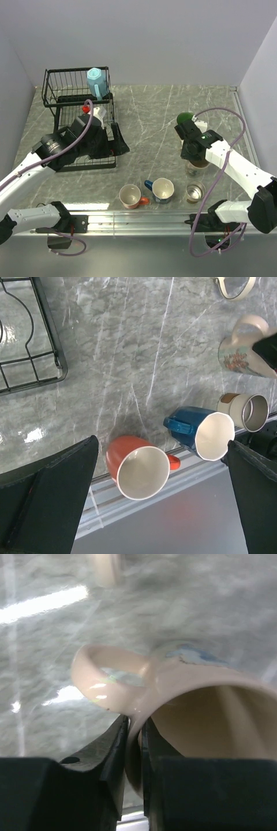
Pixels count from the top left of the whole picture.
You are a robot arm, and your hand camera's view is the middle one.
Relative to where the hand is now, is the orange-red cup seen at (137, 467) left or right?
left
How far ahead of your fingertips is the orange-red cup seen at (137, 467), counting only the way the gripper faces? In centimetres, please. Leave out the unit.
9.8
